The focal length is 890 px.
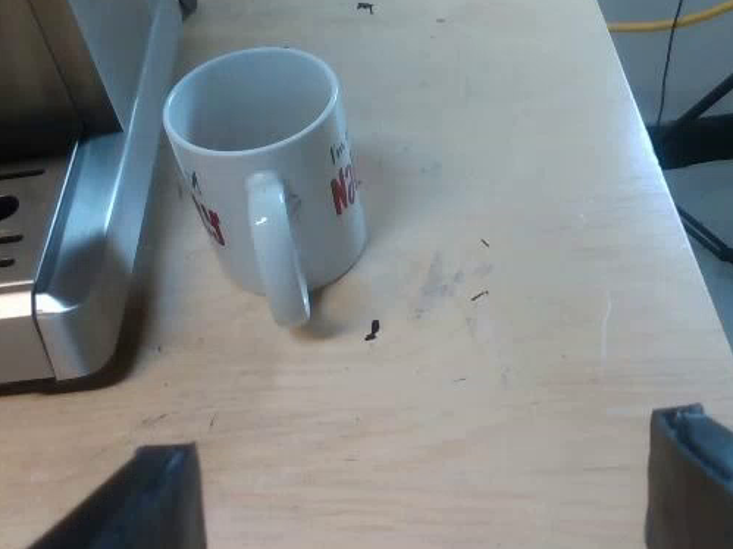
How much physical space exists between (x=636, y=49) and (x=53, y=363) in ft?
3.248

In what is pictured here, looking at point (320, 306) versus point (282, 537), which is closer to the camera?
point (282, 537)

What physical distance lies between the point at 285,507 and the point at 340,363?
77 millimetres

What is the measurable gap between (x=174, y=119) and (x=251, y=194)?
0.062 m

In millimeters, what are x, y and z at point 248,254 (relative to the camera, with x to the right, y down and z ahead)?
(-57, -10, 438)

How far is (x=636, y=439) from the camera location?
1.229 ft

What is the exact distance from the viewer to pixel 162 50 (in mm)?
565

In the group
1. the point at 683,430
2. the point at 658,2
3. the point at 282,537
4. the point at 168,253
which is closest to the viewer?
the point at 683,430

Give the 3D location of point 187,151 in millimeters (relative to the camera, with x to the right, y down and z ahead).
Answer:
(-79, -54, 402)

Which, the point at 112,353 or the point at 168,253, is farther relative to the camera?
the point at 168,253

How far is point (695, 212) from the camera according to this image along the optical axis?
148.1 centimetres

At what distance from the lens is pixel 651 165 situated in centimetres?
49.1

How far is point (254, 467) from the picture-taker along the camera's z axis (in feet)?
1.286

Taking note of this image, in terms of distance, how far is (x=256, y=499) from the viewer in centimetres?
38.1

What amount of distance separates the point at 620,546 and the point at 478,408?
8.5 cm

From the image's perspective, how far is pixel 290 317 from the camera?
1.328 feet

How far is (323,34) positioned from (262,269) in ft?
0.953

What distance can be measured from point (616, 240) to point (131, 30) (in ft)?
0.973

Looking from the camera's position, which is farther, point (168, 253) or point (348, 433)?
point (168, 253)

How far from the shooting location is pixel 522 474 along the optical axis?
1.218 feet

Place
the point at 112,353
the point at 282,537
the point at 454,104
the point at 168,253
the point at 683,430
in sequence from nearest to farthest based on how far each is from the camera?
the point at 683,430, the point at 282,537, the point at 112,353, the point at 168,253, the point at 454,104

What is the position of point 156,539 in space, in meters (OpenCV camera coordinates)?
(-0.023, 0.029, 0.099)

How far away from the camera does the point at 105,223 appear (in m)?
0.438
